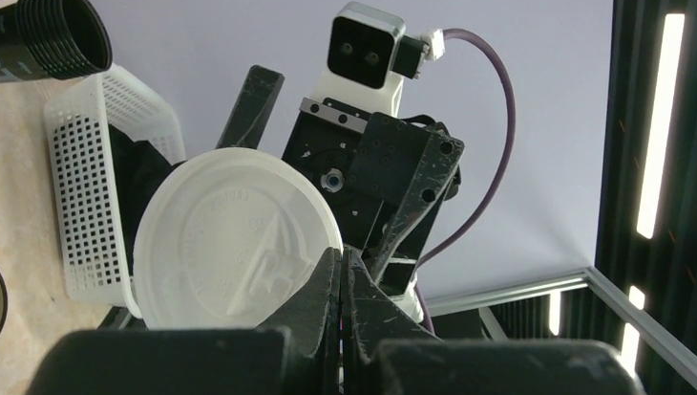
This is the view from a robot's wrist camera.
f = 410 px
[request] Please report the distance between the lens and the spot at [429, 172]. No need to be exact.
[reply] ~239 mm
[request] Estimate the real-world distance between the spot at [239, 302] and the spot at [575, 162]. No need to be exact.
[reply] ~904 mm
[request] Which has the larger distance to the camera, the spot at [683, 105] or the spot at [442, 86]?
[reply] the spot at [683, 105]
[request] Check if the spot at [31, 120] is closer to camera than the spot at [188, 216]. True or false?
[reply] false
[request] how much further is the spot at [575, 162] than the spot at [239, 302] from the cam
No need to be exact.
[reply] ~728 mm
[request] How far is it from the spot at [188, 216] over to the spot at [442, 86]? No need to be exact.
[reply] ~716 mm
